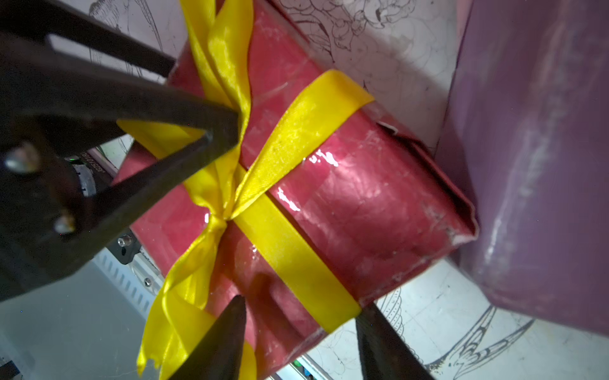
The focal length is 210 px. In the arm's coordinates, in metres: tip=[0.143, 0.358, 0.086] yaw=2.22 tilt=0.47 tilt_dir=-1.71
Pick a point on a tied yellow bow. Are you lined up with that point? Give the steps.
Tied yellow bow: at (178, 323)
Going straight down, the gripper lands at: (300, 307)
Error right in the picture: about -0.052 m
Error up in the picture: about -0.007 m
Picture right, in the arm's axes = (cos(yaw), sin(yaw)) = (cos(2.22), sin(2.22)) = (-0.605, 0.797)
Picture up, in the arm's axes = (-sin(yaw), cos(yaw)) = (-0.797, -0.605)
Move = error right * picture right + error up * picture up = -0.052 * (-0.605, 0.797) + (-0.007) * (-0.797, -0.605) = (0.037, -0.037) m
Target = tip + move = (0.143, 0.358) + (0.037, -0.037) = (0.180, 0.321) m
Distance to move = sqrt(0.037^2 + (-0.037)^2) = 0.052 m
Lined up (within 0.02 m)? 0.052 >= 0.02, so no
